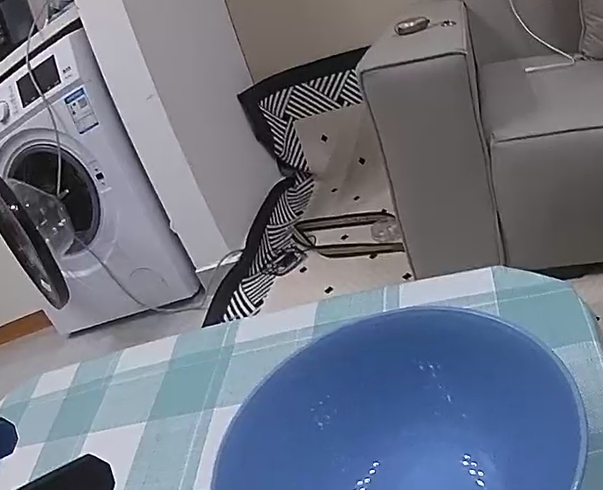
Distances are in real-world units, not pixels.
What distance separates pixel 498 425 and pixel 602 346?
0.402ft

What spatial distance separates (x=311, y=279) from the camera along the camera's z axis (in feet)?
4.481

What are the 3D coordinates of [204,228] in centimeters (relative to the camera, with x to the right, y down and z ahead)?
(-26.3, -5.3, 143.4)

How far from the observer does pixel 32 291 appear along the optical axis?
182.1cm

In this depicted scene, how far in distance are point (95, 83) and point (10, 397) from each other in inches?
34.79

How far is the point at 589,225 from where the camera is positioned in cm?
89.8

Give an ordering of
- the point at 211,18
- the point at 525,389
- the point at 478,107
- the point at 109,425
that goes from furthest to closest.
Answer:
the point at 211,18, the point at 478,107, the point at 109,425, the point at 525,389

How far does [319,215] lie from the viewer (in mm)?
1668

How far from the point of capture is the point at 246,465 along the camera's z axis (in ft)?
0.803

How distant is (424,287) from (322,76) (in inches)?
53.17

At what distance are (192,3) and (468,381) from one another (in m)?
1.473

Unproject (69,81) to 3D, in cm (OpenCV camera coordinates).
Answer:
(-59.9, -43.4, 121.9)

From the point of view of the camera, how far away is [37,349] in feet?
5.995

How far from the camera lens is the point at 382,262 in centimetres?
131.3

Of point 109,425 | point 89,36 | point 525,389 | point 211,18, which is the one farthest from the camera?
point 211,18

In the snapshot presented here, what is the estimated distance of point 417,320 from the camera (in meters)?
0.268

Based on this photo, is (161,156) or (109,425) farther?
(161,156)

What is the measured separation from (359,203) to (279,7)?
2.279 ft

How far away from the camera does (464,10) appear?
115.4 centimetres

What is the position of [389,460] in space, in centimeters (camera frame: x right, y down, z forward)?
(4.5, 11.6, 27.0)

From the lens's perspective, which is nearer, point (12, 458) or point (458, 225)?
point (12, 458)

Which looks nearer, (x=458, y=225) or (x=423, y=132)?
(x=423, y=132)

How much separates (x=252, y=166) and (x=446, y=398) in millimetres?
1458
